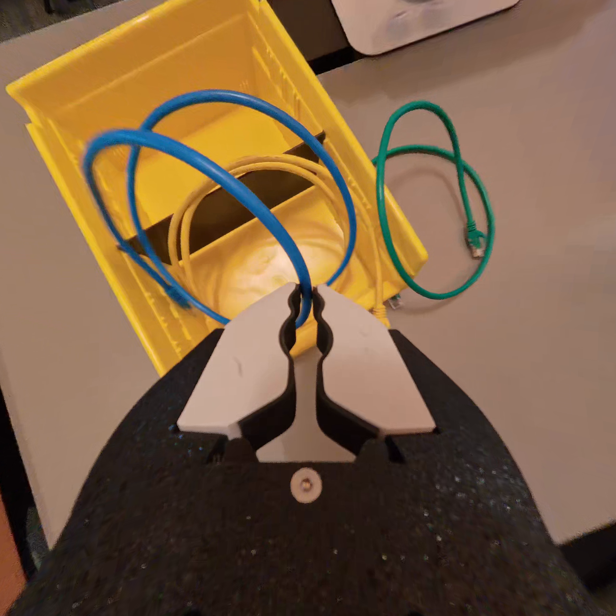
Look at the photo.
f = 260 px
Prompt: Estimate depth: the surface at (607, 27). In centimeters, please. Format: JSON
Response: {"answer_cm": 31.3}

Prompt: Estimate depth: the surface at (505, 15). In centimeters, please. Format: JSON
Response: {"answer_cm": 31.6}

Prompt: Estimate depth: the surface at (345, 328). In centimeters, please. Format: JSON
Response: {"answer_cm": 9.7}

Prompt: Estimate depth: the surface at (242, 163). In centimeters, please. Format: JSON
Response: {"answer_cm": 20.3}

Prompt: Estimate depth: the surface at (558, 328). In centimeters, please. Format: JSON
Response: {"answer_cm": 28.6}

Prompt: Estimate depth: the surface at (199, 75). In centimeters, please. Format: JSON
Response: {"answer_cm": 25.7}

